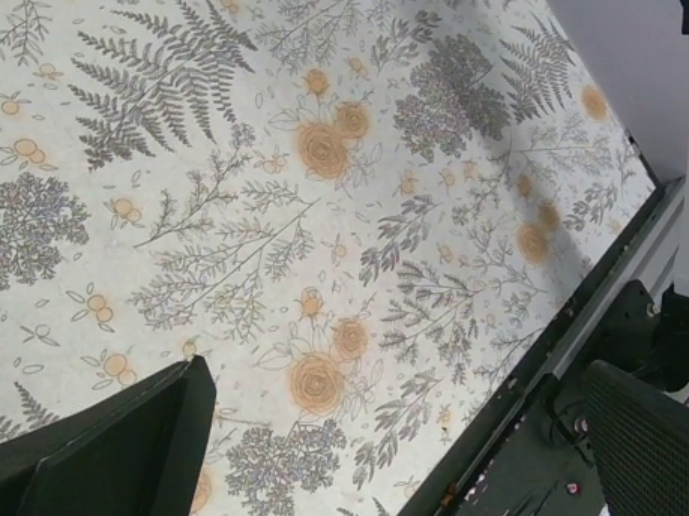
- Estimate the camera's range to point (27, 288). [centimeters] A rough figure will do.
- 36cm
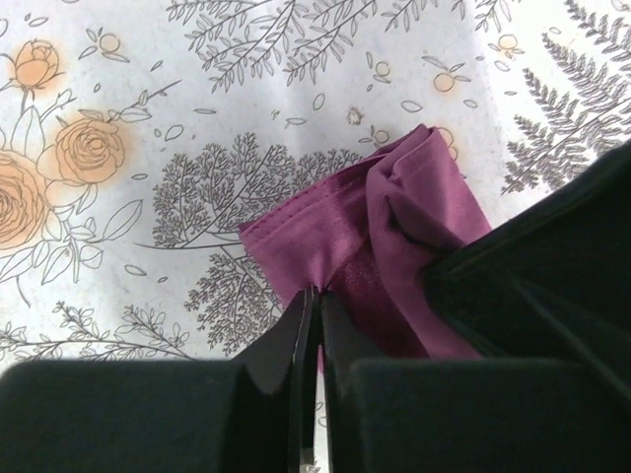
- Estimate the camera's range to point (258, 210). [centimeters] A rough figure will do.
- 17cm
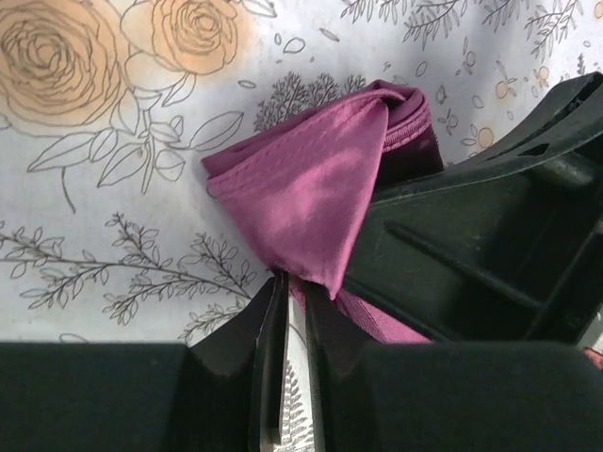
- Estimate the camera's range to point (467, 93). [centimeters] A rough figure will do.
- 18cm
